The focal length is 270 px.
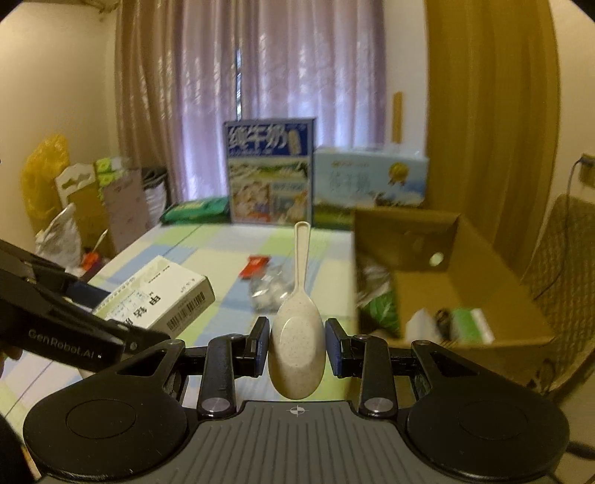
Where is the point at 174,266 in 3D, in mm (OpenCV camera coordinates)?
(-99, 7, 215)

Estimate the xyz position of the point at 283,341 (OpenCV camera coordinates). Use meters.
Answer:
(-0.006, 0.041, 0.132)

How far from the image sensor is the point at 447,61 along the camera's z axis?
540 millimetres

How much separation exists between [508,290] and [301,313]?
0.30m

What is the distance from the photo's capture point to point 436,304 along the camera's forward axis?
438 millimetres

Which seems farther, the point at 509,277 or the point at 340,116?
the point at 340,116

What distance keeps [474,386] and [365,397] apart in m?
0.03

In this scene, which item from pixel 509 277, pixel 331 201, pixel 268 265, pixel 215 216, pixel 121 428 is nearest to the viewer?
pixel 121 428

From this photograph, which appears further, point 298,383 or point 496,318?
point 496,318

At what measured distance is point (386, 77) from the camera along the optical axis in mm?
1196

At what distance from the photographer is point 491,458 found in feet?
0.11

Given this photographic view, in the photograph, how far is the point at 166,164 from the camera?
162.7 centimetres

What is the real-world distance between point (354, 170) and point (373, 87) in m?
1.00

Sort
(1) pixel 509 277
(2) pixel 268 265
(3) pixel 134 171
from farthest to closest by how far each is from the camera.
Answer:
(3) pixel 134 171, (2) pixel 268 265, (1) pixel 509 277

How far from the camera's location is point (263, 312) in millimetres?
444

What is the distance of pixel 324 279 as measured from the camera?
1.700ft

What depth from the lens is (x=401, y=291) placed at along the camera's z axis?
0.47m

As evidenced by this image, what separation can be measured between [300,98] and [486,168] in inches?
43.61

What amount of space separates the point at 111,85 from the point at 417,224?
222.3cm

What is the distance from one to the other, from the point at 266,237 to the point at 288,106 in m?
1.12

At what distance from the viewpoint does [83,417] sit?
41 mm

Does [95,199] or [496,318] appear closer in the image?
[496,318]

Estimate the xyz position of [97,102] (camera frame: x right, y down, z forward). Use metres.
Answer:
(-1.456, -1.138, 1.428)
